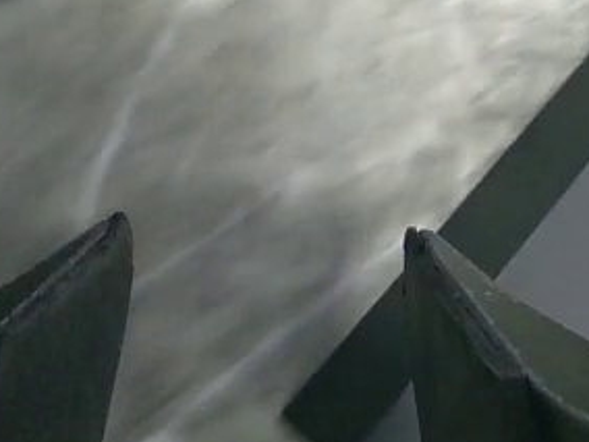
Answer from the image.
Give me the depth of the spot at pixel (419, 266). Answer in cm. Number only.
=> 13.9
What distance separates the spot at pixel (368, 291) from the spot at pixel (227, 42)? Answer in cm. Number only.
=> 6.7
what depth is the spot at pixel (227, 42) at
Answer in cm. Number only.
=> 15.8
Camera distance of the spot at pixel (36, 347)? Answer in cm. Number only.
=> 9.9
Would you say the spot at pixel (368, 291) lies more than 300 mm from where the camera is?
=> no
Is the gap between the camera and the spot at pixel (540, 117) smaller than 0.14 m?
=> no
